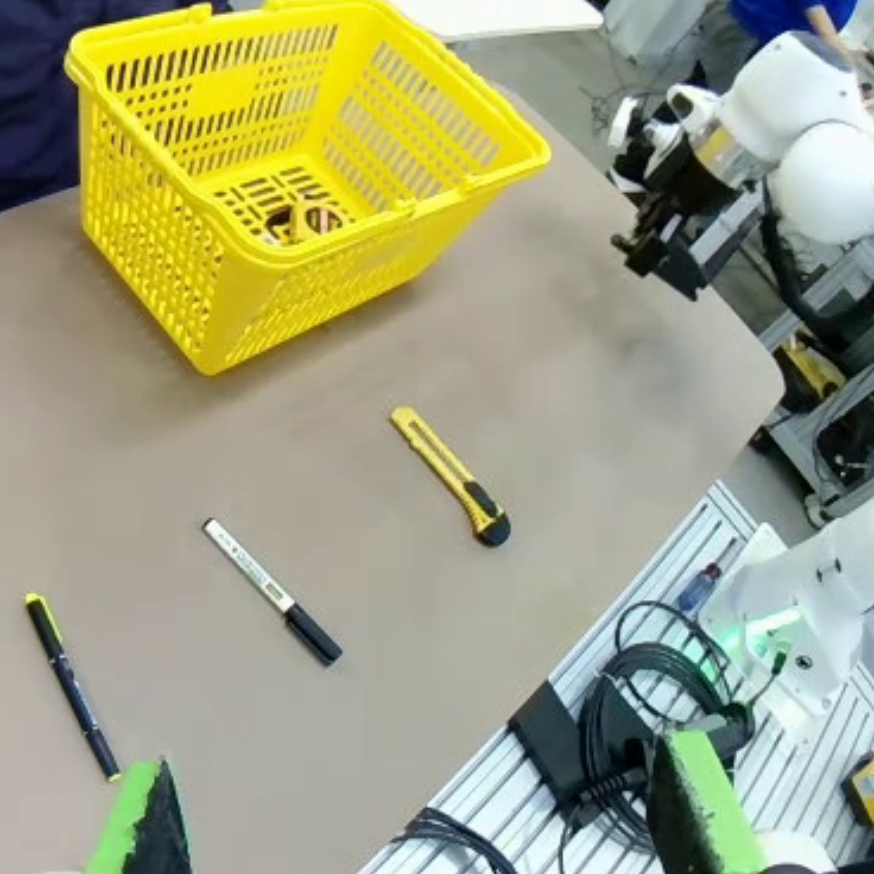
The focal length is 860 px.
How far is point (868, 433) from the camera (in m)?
2.30
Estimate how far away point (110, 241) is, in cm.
66.3
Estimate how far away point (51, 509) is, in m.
0.58
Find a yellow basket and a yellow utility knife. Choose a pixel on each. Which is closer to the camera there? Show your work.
Yellow basket: at (319, 110), depth ≈ 81.2 cm
Yellow utility knife: at (492, 526), depth ≈ 71.3 cm
Comparison: 71.3 < 81.2
Closer: yellow utility knife
